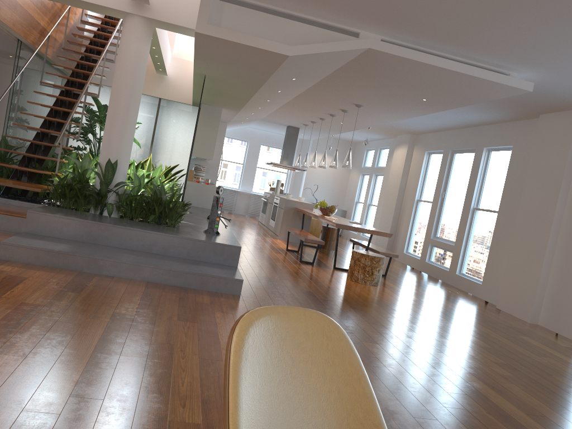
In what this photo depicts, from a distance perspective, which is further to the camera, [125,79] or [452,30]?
[125,79]

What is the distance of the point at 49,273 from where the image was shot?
4044 millimetres

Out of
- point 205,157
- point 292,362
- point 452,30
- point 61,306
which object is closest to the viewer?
point 292,362

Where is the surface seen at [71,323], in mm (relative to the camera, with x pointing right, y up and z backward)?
(-1314, -668, -3031)

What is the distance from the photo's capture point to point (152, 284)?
4.39 meters

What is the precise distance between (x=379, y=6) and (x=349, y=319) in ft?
8.98

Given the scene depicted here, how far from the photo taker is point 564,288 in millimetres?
5923

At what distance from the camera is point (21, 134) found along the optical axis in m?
7.23

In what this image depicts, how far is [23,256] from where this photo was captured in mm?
4219

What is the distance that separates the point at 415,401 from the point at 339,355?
1.69 meters

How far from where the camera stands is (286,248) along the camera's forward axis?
27.9ft

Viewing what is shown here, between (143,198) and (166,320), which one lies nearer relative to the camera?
(166,320)

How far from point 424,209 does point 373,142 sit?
3.78m

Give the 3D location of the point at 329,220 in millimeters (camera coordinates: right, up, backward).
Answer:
(662, -89, -7482)

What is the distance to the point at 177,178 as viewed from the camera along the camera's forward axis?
32.3ft

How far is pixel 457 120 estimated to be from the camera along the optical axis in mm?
8265

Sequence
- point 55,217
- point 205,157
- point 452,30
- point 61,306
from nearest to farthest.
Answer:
point 61,306, point 452,30, point 55,217, point 205,157

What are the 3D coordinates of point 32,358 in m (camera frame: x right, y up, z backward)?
(-1.25, -0.71, -2.45)

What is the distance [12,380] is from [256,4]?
3745 millimetres

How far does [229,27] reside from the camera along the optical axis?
15.0 ft

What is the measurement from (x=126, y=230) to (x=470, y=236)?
18.5 ft

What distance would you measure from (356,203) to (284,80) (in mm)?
8066

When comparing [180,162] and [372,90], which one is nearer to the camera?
[372,90]
